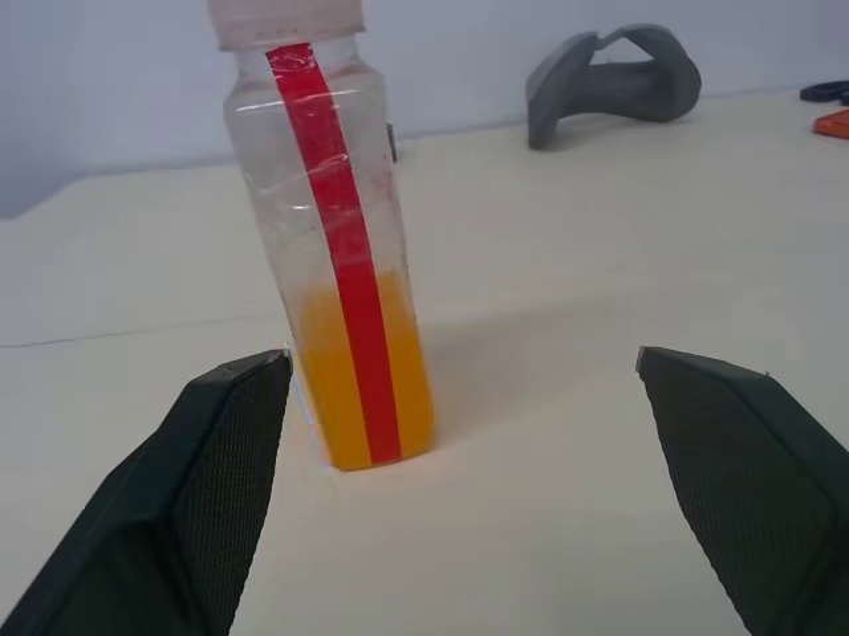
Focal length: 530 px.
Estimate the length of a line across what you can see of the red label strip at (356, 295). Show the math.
True size ≈ 14.3 cm
Edge pixels: (292, 45), (399, 458)
Apparent size = √((399 − 292)² + (458 − 45)²) = 427 px
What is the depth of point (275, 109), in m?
0.140
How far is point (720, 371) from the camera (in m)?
0.080
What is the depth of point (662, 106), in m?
0.522
